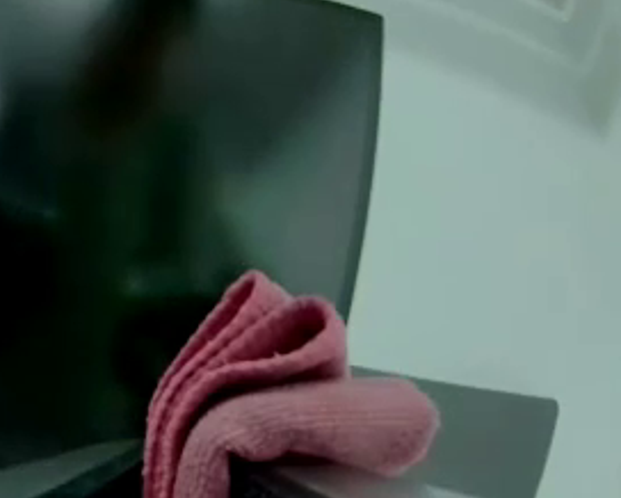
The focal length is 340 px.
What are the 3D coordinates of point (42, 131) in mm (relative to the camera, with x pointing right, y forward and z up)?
(-131, 136, 65)

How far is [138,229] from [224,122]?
68mm

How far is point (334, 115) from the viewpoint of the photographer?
180mm

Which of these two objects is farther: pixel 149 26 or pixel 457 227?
pixel 457 227

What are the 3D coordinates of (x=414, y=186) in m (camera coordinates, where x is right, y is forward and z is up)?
(0.171, 0.592, 0.101)

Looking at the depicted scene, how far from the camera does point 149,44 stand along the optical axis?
0.523 feet

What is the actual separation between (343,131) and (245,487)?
0.162 m

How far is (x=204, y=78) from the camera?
0.538 ft

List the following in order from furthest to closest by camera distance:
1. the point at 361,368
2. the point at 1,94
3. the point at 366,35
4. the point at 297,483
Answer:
the point at 361,368 → the point at 366,35 → the point at 1,94 → the point at 297,483

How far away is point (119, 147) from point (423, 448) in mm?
168

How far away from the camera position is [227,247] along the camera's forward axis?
0.508 feet

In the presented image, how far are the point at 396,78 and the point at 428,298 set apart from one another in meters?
0.385

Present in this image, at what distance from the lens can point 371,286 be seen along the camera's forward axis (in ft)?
1.793

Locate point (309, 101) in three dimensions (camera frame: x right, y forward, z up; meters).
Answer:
(0.002, 0.176, 0.075)

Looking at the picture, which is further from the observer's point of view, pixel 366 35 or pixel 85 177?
pixel 366 35

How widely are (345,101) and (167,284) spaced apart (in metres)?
0.130

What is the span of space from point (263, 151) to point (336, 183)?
0.126ft

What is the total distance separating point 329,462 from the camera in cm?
7.5

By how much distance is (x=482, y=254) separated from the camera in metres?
0.593

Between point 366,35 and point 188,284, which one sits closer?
point 188,284

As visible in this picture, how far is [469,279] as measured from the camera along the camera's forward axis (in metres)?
0.579

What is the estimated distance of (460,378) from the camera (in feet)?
1.796

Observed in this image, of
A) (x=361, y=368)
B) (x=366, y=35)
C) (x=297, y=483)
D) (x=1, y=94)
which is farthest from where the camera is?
(x=361, y=368)
